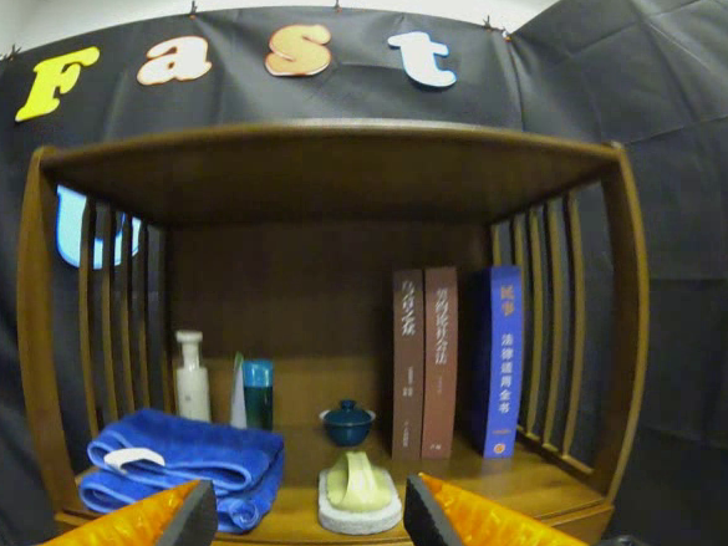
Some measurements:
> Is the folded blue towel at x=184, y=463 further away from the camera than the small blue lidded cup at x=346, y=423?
no
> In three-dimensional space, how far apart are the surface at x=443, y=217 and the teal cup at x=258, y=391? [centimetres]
39.2 centimetres
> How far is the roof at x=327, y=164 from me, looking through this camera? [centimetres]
36.9 centimetres
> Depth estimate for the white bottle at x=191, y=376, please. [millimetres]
468 millimetres
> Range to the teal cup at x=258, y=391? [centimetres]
47.3 centimetres
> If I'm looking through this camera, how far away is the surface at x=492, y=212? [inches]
22.2 inches
